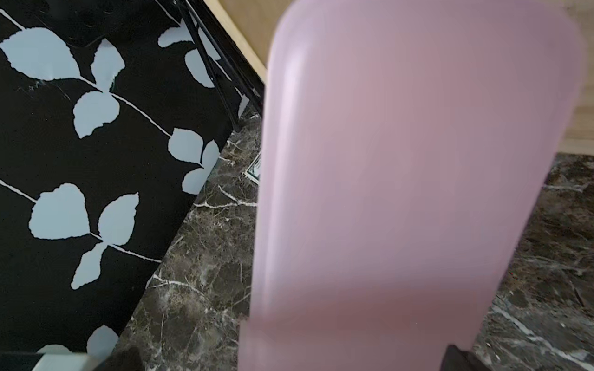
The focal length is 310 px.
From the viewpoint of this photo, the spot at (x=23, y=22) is 45.6 cm away.
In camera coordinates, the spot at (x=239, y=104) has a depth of 79.5 cm.
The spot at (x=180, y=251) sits 63.4 cm from the camera.
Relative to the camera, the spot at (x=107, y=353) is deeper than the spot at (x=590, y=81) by 43.0 cm.
